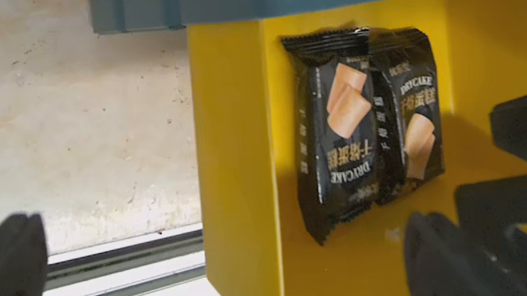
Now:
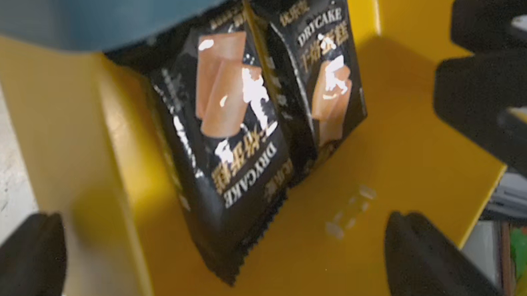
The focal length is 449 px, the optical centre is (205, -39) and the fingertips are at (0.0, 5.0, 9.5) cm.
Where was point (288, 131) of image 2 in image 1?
[382, 159]
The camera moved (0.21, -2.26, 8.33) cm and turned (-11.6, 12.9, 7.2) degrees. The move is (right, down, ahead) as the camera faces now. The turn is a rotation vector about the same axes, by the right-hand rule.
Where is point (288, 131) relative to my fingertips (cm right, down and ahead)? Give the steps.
Match in image 1: (382, 159)
Lens distortion: small
Corrected for the turn = (382, 159) rotated by (11.6, -12.9, -7.2) degrees = (281, 35)
Disparity in y = 35 − 131 = -96 px
Pixels from centre = 35 − (-39) = 74 px
Depth = (focal length × move down − pixels from centre × move ahead) ÷ disparity = (449 × (-2.26) − 74 × 8.33) ÷ (-96) = (-1014.74 − 616.42) ÷ (-96) = -1631.16 ÷ (-96) = 17.0 cm
Right of the camera ≈ 3.1 cm
Down from the camera ≈ 6.0 cm
Offset = (right, down, depth) − fingertips = (3.1, 6.0, 17.0) − (0.0, 5.0, 9.5) = (3.1, 1.0, 7.5) cm
Between the fingers? no
